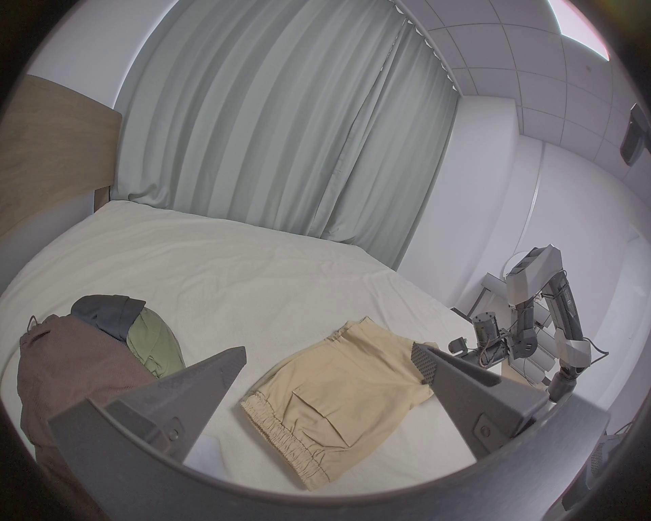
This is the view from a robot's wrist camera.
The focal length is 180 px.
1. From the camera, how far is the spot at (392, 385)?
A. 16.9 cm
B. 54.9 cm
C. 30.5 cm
C
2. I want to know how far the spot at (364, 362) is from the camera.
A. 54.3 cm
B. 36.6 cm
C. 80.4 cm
B
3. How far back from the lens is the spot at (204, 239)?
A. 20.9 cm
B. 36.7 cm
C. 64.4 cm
C
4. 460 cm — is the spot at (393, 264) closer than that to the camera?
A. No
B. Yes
B
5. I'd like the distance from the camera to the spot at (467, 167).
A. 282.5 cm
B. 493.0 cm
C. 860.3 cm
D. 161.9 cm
D
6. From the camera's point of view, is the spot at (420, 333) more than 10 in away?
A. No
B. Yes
B
